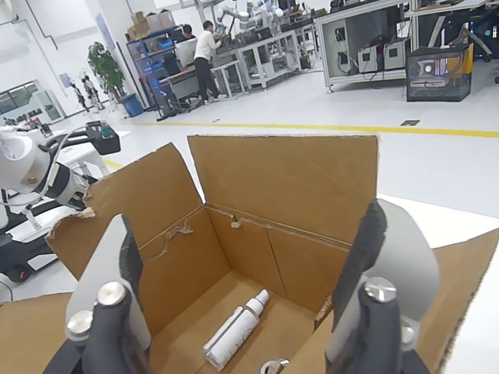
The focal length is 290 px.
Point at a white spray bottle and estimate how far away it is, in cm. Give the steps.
Pixel: (235, 329)
Edge pixels: (209, 362), (267, 291)
Apparent span = √((267 - 209)² + (362 - 291)²) = 92 px
Real span ≈ 13.8 cm
Distance = focal length · real span / apparent span = 290 · 13.8 / 92 = 43.5 cm
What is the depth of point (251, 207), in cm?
42.6
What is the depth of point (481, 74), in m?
2.81
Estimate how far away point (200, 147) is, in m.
0.47
